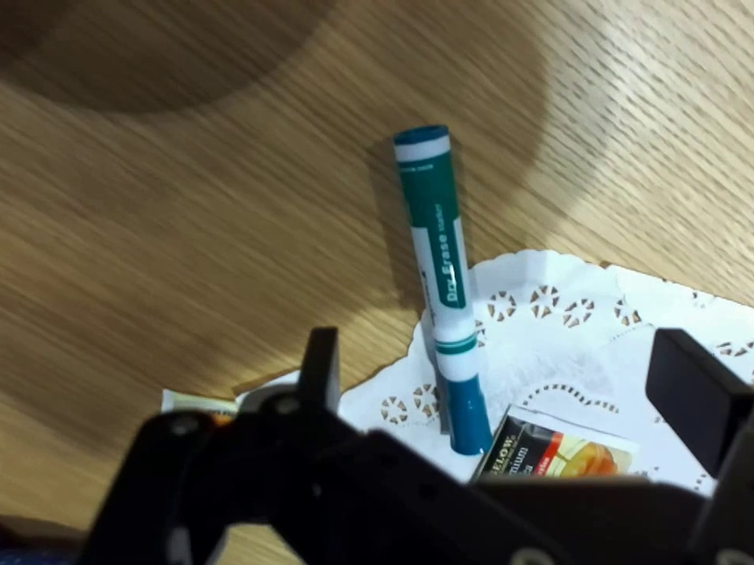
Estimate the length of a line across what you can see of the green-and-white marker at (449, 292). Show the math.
Actual size ~ 1.7 cm
Opposite edges: (424, 296), (469, 289)
Apparent size = sqrt((469 - 424)**2 + (296 - 289)**2) = 46 px
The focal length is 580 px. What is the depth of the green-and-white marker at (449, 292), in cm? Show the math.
Depth = focal length * actual size / apparent size = 580 * 1.7 / 46 = 21.4 cm
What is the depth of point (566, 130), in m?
0.21
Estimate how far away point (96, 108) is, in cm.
19.9
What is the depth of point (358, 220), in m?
0.22
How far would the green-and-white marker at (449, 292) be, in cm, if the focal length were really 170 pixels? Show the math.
Depth = focal length * actual size / apparent size = 170 * 1.7 / 46 = 6.3 cm
